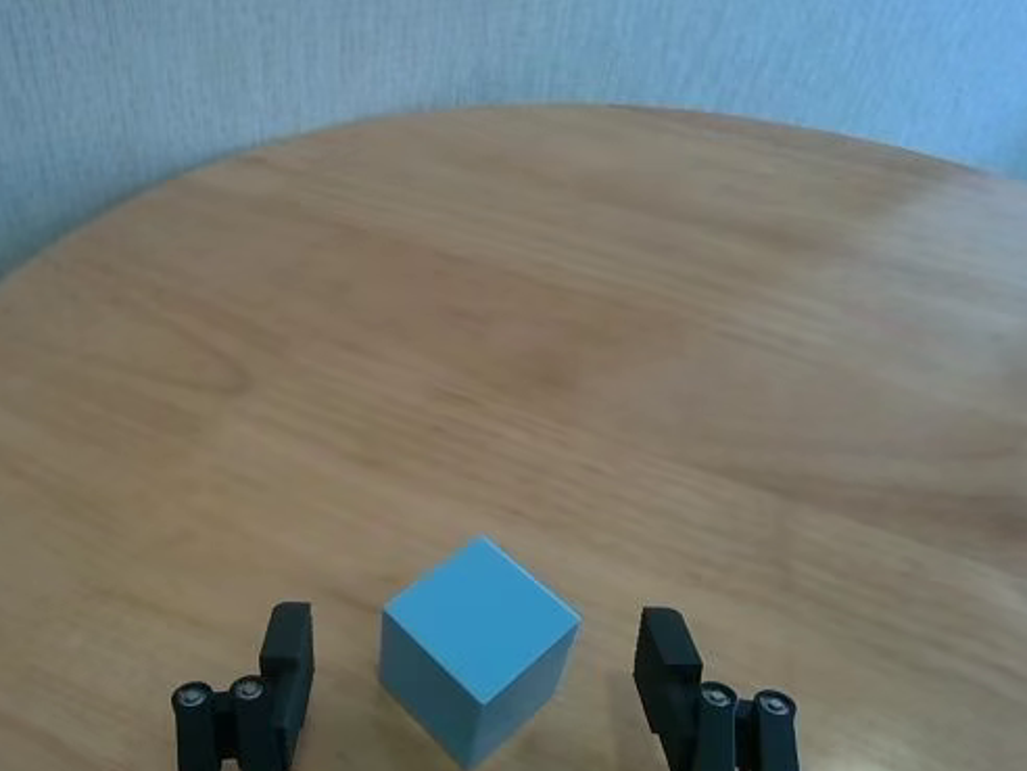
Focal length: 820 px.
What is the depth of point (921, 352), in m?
0.307
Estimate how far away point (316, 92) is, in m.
0.399
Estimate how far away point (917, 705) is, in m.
0.197
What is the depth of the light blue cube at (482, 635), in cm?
18.1
